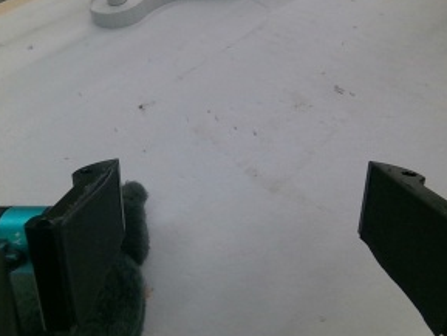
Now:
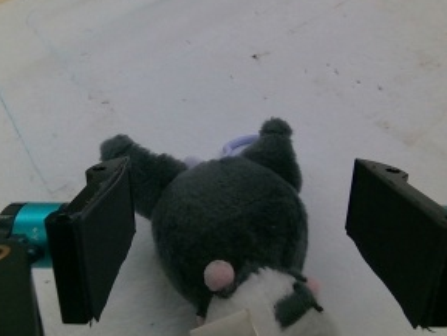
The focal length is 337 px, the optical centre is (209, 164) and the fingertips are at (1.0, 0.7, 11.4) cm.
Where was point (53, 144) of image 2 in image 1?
out of view
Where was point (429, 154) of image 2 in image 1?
[291, 200]
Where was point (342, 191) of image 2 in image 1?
[205, 247]
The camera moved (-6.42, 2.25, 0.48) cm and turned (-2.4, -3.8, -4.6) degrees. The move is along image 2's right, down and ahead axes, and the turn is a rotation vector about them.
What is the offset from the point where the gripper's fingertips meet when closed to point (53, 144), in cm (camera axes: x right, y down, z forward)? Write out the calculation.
Same point in image 1: out of view, so can't triangulate
Depth ≈ 21.9 cm
Right of the camera = (x - centre x) * depth / focal length = (53 - 209) * 21.9 / 337 = -10.1 cm
Down from the camera = (y - centre y) * depth / focal length = (144 - 164) * 21.9 / 337 = -1.3 cm
Offset = (right, down, depth) - fingertips = (-10.1, -1.3, 21.9) - (1.0, 0.7, 11.4) = (-11.1, -2.0, 10.5) cm
Would closing now pinch that exact spot? no
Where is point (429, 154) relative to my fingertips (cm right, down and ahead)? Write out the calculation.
Same point in image 1: (291, 200)
Lens distortion: small
Corrected for the turn = (291, 200) rotated by (2.4, 3.8, 4.6) degrees = (312, 194)
Shift in x = 312 - 429 = -117 px
Pixels from centre = 312 - 209 = 103 px
Depth = (focal length * move right - pixels from centre * move ahead) / shift = (337 * (-6.42) - 103 * 0.48) / (-117) = (-2163.54 - 49.44) / (-117) = -2212.98 / (-117) = 18.9 cm
Right of the camera ≈ 12.5 cm
Down from the camera ≈ -0.6 cm
Offset = (right, down, depth) - fingertips = (12.5, -0.6, 18.9) - (1.0, 0.7, 11.4) = (11.5, -1.3, 7.5) cm
Would closing now pinch that exact spot? no
